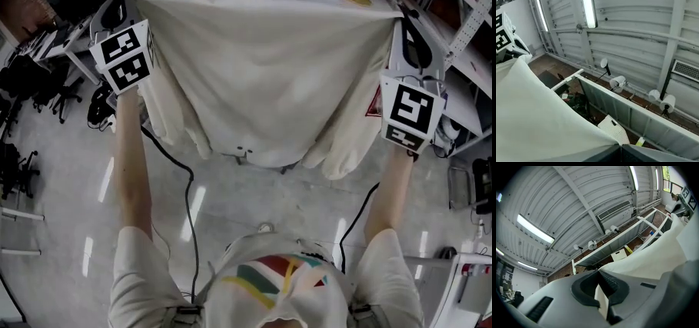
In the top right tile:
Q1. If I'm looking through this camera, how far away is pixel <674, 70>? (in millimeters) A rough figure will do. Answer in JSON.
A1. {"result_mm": 1026}

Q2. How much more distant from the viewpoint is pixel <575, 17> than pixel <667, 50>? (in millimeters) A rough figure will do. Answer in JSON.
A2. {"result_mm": 1038}

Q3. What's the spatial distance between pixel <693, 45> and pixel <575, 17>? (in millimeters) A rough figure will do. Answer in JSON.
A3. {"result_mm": 2279}

